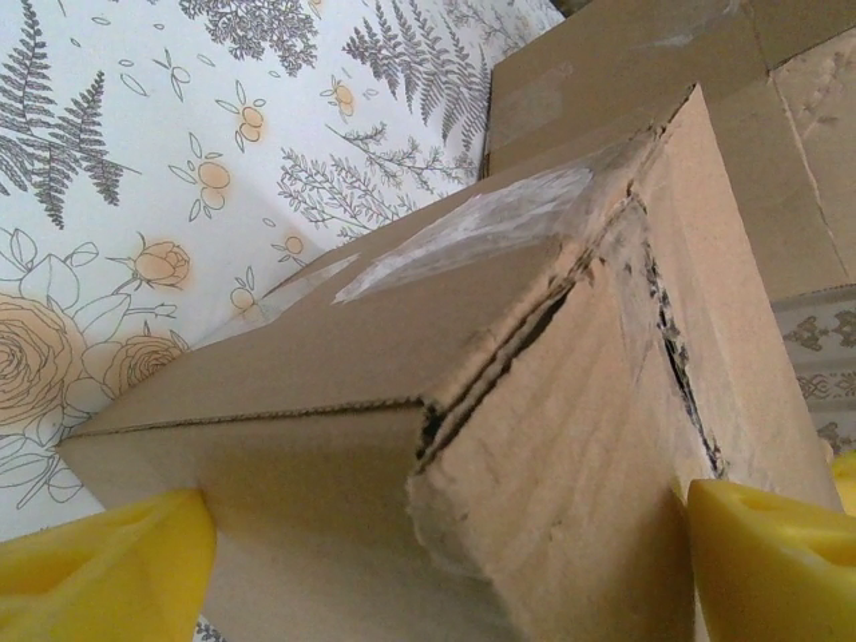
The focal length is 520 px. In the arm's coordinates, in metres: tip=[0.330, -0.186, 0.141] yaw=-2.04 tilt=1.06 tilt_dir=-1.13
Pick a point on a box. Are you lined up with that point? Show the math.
Box: at (452, 451)
Where the gripper would land, going straight down: (442, 512)
Offset right in the image ~ -0.032 m
Offset up in the image ~ 0.007 m
Image right, in the arm's axes = (cos(yaw), sin(yaw)) = (cos(-2.04), sin(-2.04)) = (-0.452, -0.892)
Image up, in the arm's axes = (-sin(yaw), cos(yaw)) = (0.892, -0.452)
Move = offset right * image right + offset up * image up = -0.032 * (-0.452, -0.892) + 0.007 * (0.892, -0.452) = (0.021, 0.025) m
Goal = tip + move = (0.330, -0.186) + (0.021, 0.025) = (0.351, -0.161) m
Length of the move = sqrt(0.021**2 + 0.025**2) = 0.033 m
Lined up (within 0.02 m)? 0.033 >= 0.02, so no
